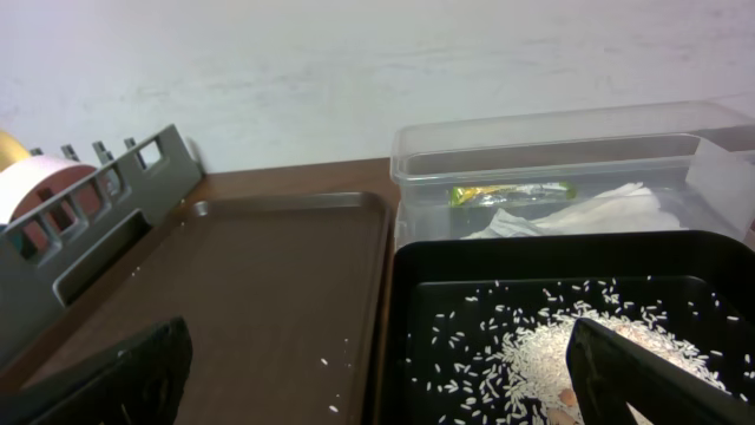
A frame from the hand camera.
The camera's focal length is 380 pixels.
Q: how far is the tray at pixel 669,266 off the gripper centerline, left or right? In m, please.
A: Roughly 0.251 meters to the right.
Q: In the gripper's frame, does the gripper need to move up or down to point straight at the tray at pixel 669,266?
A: It's down in the gripper's frame.
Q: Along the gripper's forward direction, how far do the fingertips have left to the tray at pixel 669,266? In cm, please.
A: Estimated 20.5 centimeters.
